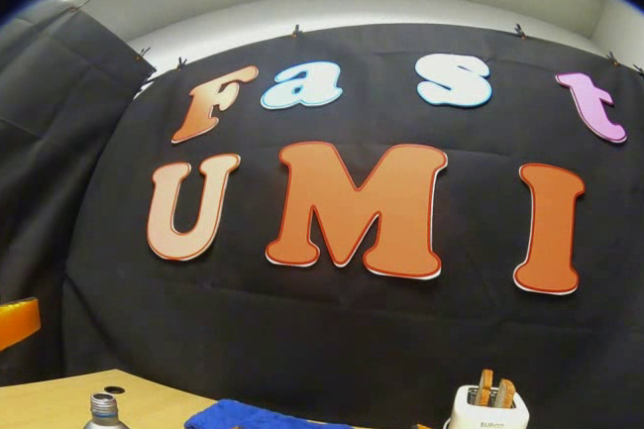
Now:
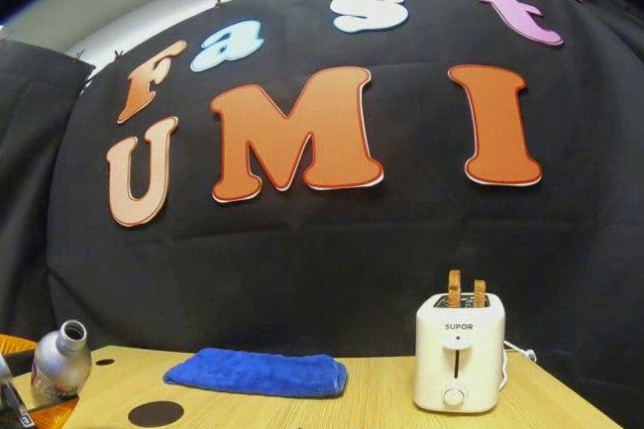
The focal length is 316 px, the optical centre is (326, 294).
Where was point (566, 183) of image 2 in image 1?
[596, 291]
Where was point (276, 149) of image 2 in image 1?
[341, 221]
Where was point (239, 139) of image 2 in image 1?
[304, 200]
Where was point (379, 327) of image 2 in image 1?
[403, 405]
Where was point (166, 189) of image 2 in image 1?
[215, 232]
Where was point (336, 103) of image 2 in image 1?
[409, 186]
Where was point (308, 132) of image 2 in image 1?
[376, 211]
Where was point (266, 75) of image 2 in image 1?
[341, 134]
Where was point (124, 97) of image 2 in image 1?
[182, 115]
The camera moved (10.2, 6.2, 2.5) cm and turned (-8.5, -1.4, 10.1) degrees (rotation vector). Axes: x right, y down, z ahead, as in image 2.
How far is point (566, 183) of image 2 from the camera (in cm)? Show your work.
Same point in image 1: (596, 291)
Lens distortion: too large to triangulate
Depth ≈ 40.0 cm
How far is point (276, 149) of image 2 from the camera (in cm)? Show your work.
Same point in image 1: (341, 221)
Lens distortion: too large to triangulate
Depth ≈ 55.0 cm
